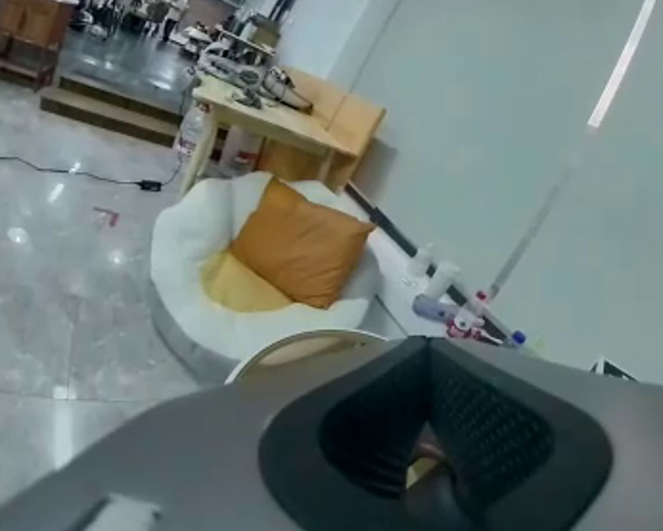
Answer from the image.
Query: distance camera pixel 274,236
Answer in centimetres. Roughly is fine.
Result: 116 cm
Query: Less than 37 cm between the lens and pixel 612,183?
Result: Nope
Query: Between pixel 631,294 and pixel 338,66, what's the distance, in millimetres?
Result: 2238 mm
